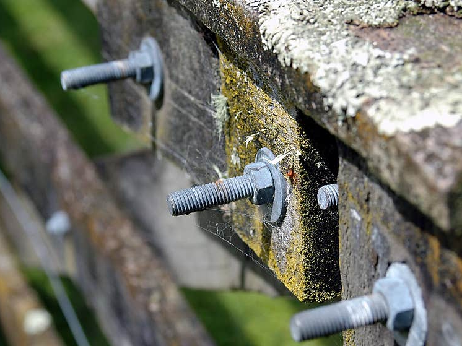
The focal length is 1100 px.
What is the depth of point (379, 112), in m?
0.44
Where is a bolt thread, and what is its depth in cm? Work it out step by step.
Pixel: (339, 317)
Edges: (290, 330), (386, 304)
Size in pixels = √((386 - 290)² + (330 - 304)²) = 99 px
True size ≈ 4.2 cm
Distance = focal length · true size / size in pixels = 1100 · 4.2 / 99 = 46.7 cm
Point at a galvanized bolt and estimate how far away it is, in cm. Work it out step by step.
Pixel: (372, 310)
Edges: (290, 325), (423, 304)
Size in pixels = √((423 - 290)² + (325 - 304)²) = 135 px
True size ≈ 5.7 cm
Distance = focal length · true size / size in pixels = 1100 · 5.7 / 135 = 46.4 cm
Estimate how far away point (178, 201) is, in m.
0.55
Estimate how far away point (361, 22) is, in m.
0.50
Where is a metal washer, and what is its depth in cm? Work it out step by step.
Pixel: (277, 185)
Edges: (266, 148), (282, 220)
Size in pixels = √((282 - 266)² + (220 - 148)²) = 74 px
True size ≈ 3.7 cm
Distance = focal length · true size / size in pixels = 1100 · 3.7 / 74 = 55.0 cm
